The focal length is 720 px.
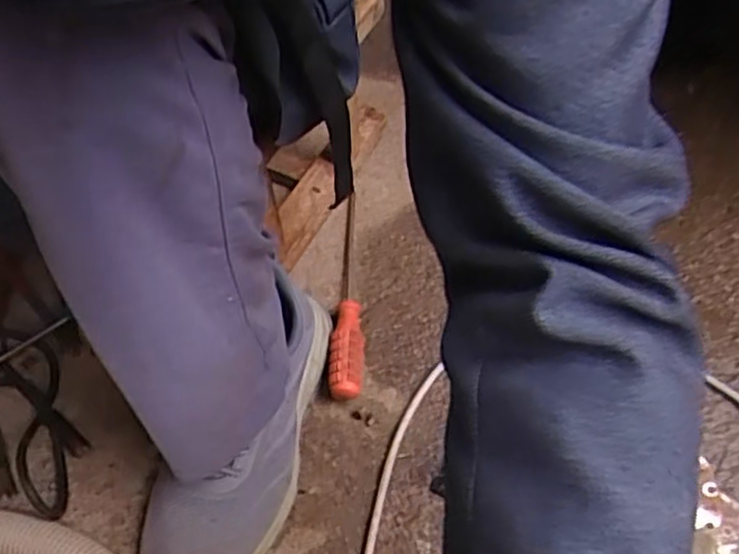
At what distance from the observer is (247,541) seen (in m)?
0.535

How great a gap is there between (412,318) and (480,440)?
1.336 ft

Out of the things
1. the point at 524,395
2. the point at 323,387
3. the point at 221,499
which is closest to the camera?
the point at 524,395

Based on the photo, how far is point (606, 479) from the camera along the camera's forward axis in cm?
23.7

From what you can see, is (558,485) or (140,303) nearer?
(558,485)

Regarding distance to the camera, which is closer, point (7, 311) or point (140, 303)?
point (140, 303)

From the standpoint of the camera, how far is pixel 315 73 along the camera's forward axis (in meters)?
0.512

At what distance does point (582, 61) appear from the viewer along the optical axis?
239 mm

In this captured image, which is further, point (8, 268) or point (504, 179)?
point (8, 268)

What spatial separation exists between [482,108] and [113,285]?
0.603 feet

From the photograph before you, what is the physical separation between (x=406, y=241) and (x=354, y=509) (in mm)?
267

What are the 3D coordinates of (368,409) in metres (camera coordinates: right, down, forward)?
(-0.001, 0.114, 0.626)

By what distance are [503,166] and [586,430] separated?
3.78 inches

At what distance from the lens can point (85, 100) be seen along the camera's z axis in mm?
266

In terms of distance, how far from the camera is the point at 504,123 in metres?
0.248

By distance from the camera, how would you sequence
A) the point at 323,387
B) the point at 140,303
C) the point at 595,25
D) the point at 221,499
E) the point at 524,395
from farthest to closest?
the point at 323,387, the point at 221,499, the point at 140,303, the point at 524,395, the point at 595,25

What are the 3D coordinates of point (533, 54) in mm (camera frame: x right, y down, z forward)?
(55, -75, 240)

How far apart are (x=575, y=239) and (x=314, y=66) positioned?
307 millimetres

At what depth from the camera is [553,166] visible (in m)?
0.249

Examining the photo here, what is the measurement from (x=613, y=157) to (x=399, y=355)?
0.424 meters

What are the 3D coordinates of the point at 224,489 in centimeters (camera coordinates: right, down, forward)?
(-10.5, 15.5, 53.1)

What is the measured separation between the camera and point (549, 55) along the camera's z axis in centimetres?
23.9

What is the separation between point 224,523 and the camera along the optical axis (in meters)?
0.526
